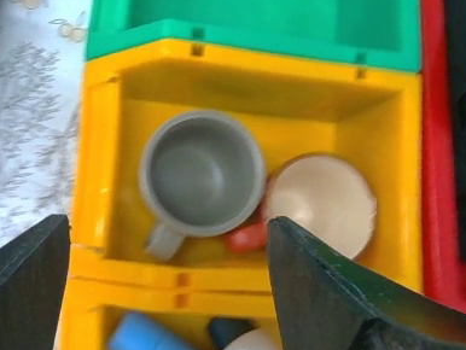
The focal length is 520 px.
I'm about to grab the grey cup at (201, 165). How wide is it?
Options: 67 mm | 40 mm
67 mm
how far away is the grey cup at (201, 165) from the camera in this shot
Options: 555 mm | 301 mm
301 mm
